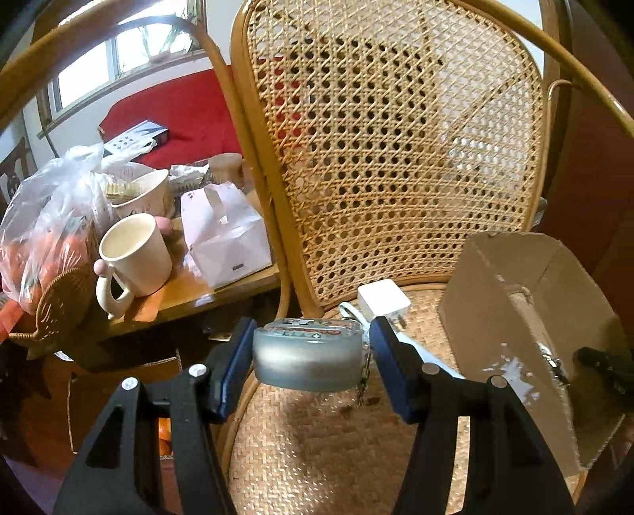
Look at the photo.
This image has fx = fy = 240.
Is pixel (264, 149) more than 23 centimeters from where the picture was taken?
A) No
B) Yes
A) No
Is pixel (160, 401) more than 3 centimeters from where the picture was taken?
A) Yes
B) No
A) Yes
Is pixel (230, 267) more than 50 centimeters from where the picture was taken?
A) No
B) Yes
A) No
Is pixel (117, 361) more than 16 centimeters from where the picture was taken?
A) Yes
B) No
A) Yes
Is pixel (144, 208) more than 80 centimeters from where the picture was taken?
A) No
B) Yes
A) No
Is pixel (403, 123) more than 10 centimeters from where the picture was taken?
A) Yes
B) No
A) Yes
